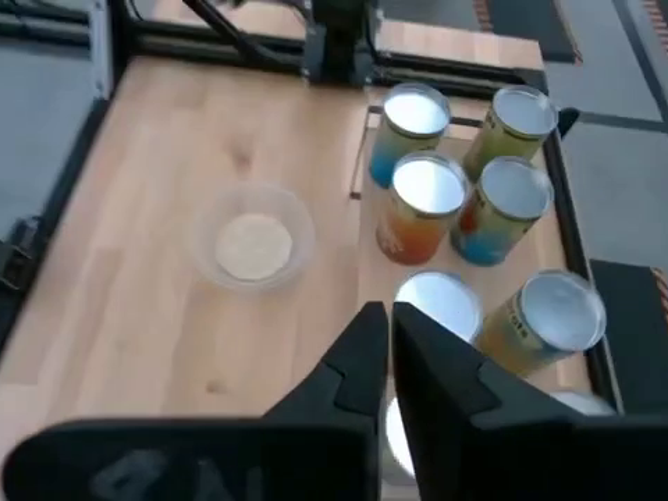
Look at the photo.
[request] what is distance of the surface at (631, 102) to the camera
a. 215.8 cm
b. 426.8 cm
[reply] a
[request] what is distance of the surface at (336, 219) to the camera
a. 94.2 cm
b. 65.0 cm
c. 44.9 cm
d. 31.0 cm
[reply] b
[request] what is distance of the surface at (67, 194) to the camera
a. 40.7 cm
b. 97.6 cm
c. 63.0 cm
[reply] c
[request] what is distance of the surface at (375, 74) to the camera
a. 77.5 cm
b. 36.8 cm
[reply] a
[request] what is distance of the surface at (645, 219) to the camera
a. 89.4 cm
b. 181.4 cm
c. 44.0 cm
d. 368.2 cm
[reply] b
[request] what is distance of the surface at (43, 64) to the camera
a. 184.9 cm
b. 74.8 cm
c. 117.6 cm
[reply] a
